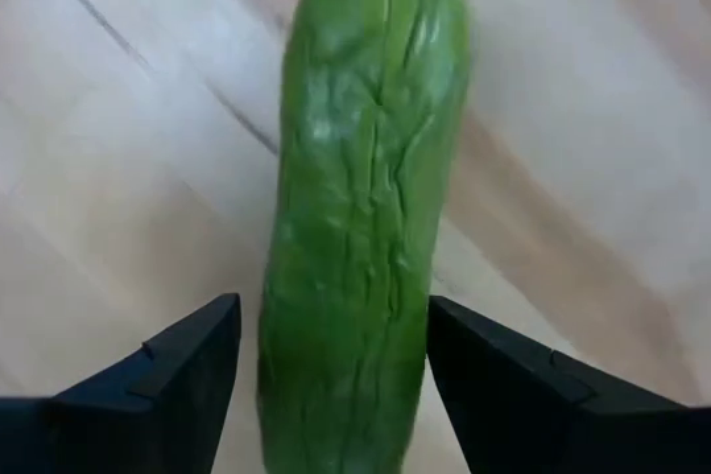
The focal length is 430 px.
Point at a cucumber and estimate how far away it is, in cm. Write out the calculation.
Location: (364, 238)
Opposite edges: (274, 229), (434, 244)
Size in pixels = sqrt((434 - 274)^2 + (244 - 229)^2) = 161 px
Real size ≈ 3.3 cm
Depth = focal length * real size / size in pixels = 430 * 3.3 / 161 = 8.8 cm
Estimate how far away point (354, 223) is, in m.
0.084
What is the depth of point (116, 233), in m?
0.116
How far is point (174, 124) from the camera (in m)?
0.107
